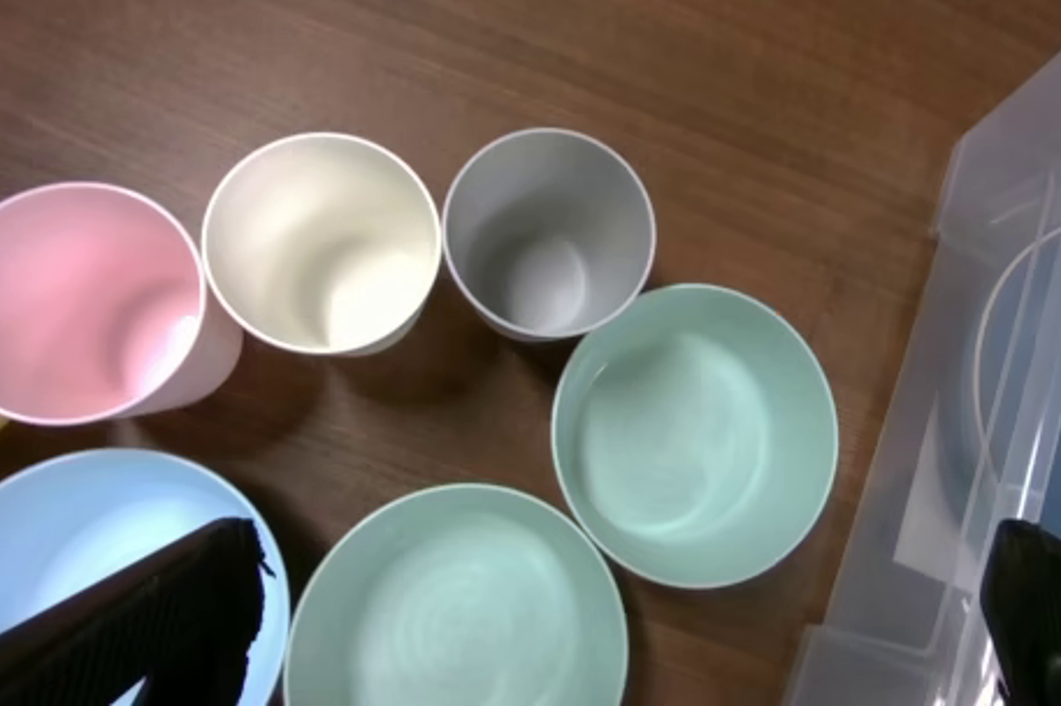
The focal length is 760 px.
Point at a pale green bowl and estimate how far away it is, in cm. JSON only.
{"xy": [458, 611], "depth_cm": 31.0}
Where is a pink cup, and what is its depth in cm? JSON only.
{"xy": [82, 330], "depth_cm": 28.8}
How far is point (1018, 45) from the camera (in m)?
0.436
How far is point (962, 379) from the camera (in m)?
0.317
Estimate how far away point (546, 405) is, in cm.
33.7
